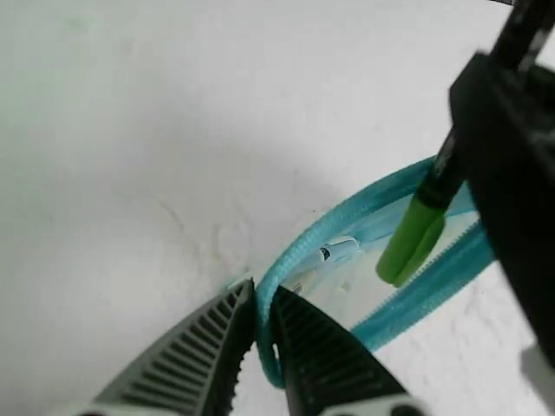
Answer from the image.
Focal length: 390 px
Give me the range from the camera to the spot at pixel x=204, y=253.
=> 12.2 in, roughly.
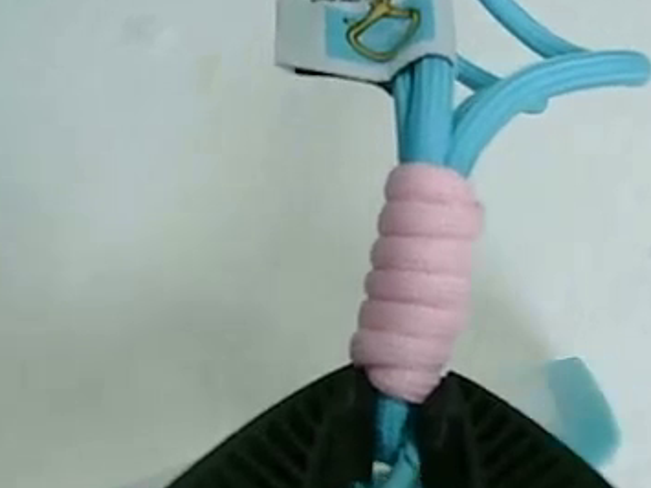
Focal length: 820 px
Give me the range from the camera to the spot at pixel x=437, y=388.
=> 5.2 in, roughly.
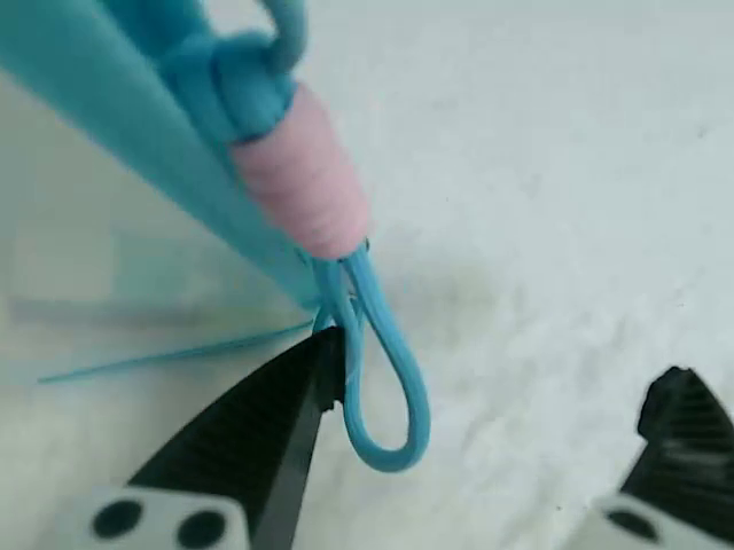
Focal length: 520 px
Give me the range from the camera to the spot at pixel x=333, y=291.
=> 5.1 in, roughly.
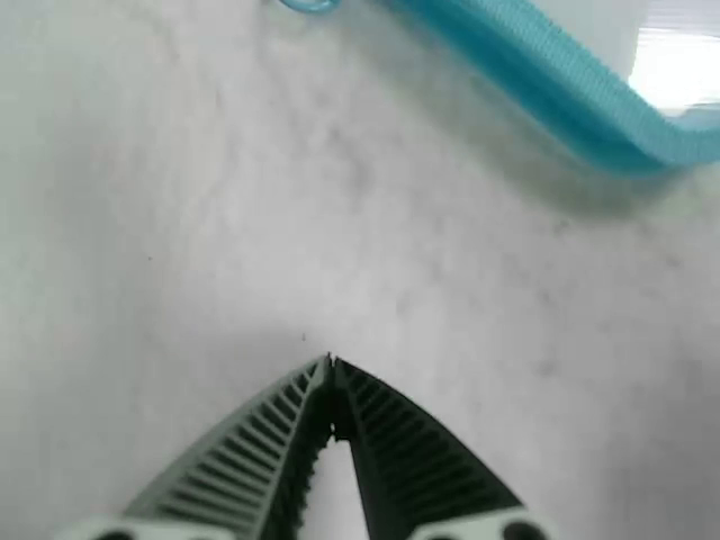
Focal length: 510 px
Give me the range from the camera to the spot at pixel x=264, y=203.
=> 6.9 in, roughly.
